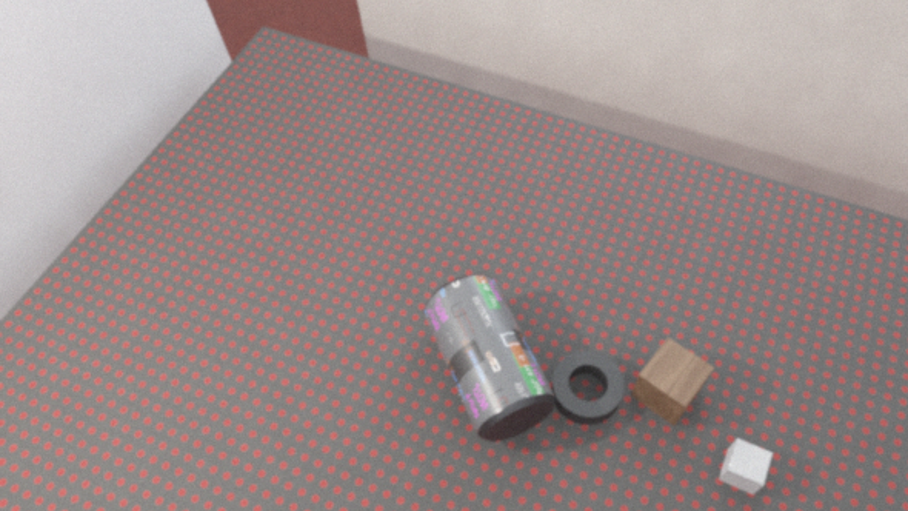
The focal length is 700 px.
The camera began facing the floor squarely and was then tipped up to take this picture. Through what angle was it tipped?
33 degrees
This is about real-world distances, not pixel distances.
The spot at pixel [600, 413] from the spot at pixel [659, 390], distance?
49 mm
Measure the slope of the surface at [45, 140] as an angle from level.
90 degrees
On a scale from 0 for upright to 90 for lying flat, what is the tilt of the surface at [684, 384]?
90 degrees
